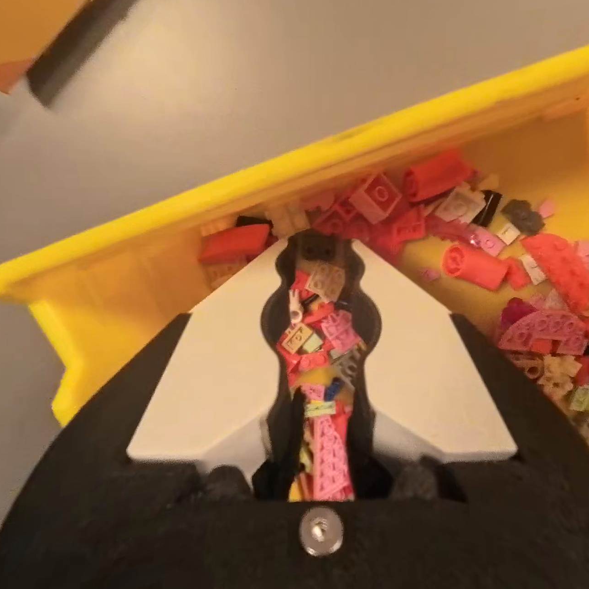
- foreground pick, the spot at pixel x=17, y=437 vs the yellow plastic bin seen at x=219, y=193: The yellow plastic bin seen at x=219, y=193.
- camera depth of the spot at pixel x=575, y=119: 14.7 centimeters.
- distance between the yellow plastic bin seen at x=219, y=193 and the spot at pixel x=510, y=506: 7.5 centimeters.
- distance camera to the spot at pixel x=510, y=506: 5.5 centimeters.
